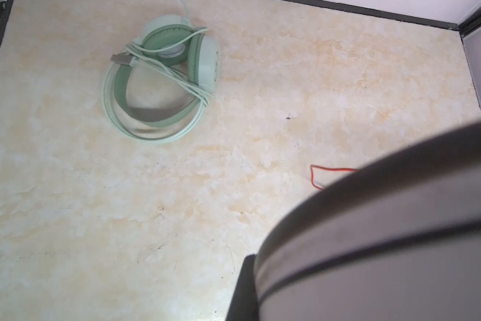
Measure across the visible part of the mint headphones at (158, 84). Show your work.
Real size ≈ 28.1 cm
Endpoints: (137, 139), (187, 10)
Size in the image = √((187 − 137)² + (139 − 10)²) = 138 px
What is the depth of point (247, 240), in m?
0.45
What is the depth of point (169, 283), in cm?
40.1
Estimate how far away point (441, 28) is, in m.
0.74
